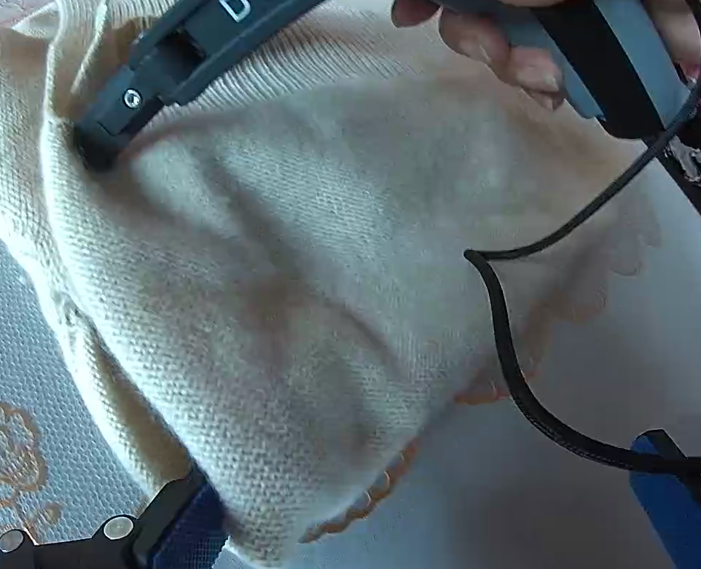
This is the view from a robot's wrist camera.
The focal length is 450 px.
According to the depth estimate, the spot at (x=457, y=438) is 15 cm from the camera.
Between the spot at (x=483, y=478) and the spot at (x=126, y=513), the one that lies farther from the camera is the spot at (x=483, y=478).
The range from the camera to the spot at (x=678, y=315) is 27 cm.
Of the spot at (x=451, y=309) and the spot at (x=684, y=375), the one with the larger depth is the spot at (x=684, y=375).
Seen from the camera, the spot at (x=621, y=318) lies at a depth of 23 cm.
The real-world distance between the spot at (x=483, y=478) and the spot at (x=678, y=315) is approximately 24 cm.
